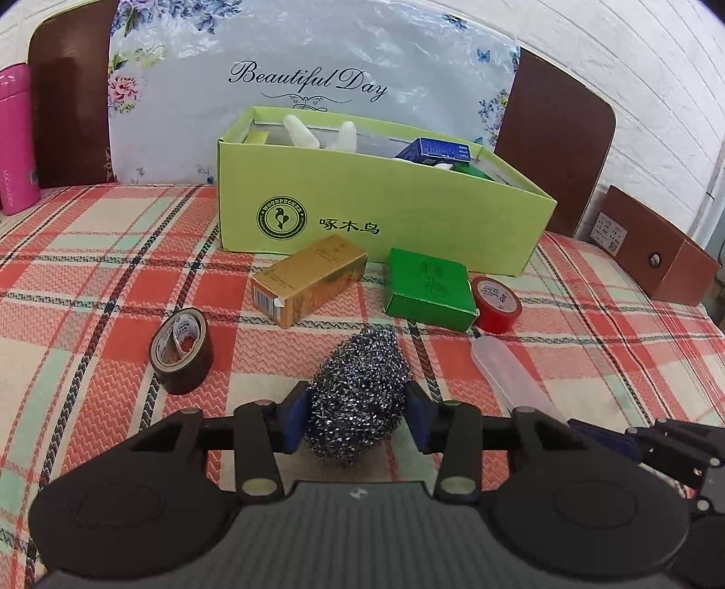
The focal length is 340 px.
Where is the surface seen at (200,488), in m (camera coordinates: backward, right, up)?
(-0.055, -0.031, -0.036)

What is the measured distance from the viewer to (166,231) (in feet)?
0.805

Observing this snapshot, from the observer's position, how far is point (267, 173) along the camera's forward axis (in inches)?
8.06

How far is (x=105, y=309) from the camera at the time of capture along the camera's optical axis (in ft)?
0.567

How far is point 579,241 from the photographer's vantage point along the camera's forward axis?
44.5 cm

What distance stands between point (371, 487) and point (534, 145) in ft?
1.519

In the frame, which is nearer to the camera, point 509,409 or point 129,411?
point 129,411

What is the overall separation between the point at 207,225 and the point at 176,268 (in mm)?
65

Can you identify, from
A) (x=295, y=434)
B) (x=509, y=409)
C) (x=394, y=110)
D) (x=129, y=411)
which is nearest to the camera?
(x=295, y=434)

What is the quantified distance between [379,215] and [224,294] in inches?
4.81

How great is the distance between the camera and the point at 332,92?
31.0 centimetres

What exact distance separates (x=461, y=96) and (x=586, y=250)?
0.943ft

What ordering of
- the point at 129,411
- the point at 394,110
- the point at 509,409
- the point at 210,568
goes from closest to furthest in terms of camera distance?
1. the point at 210,568
2. the point at 129,411
3. the point at 509,409
4. the point at 394,110

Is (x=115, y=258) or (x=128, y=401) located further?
(x=115, y=258)

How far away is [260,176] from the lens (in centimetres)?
20.5

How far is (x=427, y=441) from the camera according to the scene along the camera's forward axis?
0.100 m

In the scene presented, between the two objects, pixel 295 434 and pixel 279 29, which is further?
pixel 279 29

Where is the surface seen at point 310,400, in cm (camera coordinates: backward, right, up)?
(-13.2, -1.9, -3.8)

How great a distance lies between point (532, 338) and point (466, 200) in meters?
0.120

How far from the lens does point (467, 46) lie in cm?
28.3

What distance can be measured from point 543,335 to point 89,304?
343 mm

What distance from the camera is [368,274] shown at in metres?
0.255

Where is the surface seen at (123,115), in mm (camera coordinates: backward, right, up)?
(-272, -269, 221)
